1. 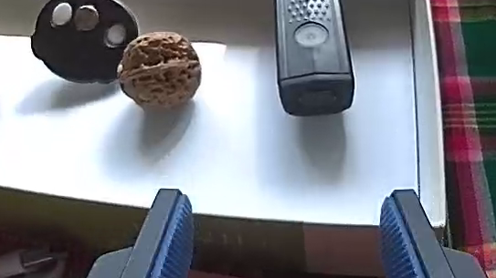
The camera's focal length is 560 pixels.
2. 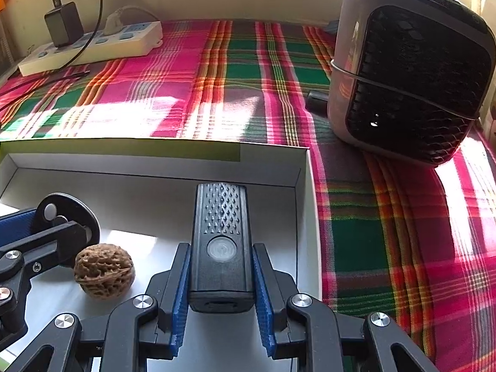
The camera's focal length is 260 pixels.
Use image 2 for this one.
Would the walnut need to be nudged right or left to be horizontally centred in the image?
Right.
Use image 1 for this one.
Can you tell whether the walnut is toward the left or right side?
Left.
